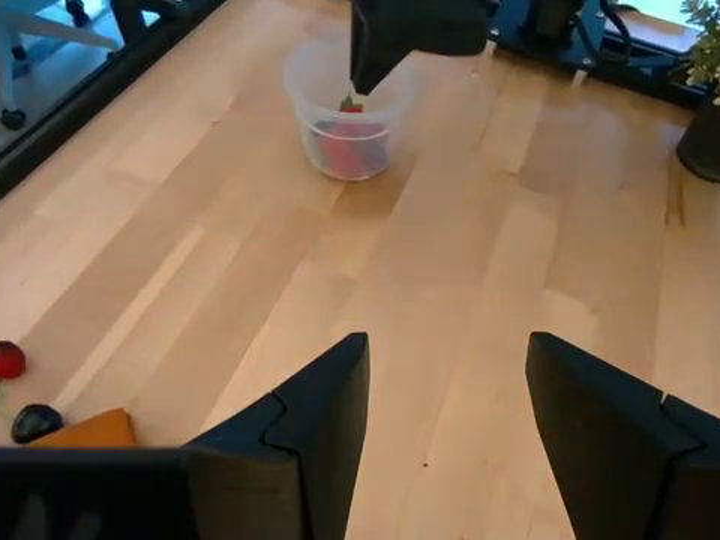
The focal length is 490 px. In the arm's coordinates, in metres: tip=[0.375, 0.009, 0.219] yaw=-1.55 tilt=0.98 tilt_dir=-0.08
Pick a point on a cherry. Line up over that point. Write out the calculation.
Cherry: pixel (5, 360)
Going straight down, the gripper lands at: (356, 522)
Gap right in the image ≈ -0.228 m
Gap up in the image ≈ 0.084 m
Image right, in the arm's axes = (cos(yaw), sin(yaw)) = (cos(-1.55), sin(-1.55)) = (0.021, -1.000)
Image up, in the arm's axes = (-sin(yaw), cos(yaw)) = (1.000, 0.021)
Move = gap right × image right + gap up × image up = -0.228 × (0.021, -1.000) + 0.084 × (1.000, 0.021) = (0.079, 0.230) m
New position = tip + move = (0.375, 0.009) + (0.079, 0.230) = (0.454, 0.239) m
Distance to move = √(0.079² + 0.230²) = 0.243 m
Lined up to begin with (within 0.02 m)? 0.243 ≥ 0.02, so no
